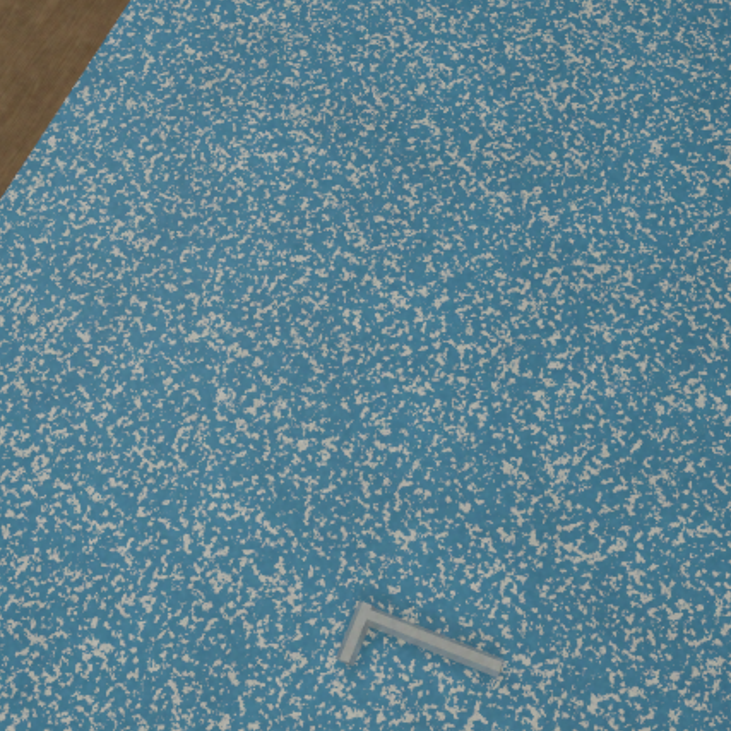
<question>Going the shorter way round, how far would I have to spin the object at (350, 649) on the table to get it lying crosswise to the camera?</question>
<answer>about 22°</answer>
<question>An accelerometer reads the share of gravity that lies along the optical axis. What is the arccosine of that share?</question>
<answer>about 26°</answer>
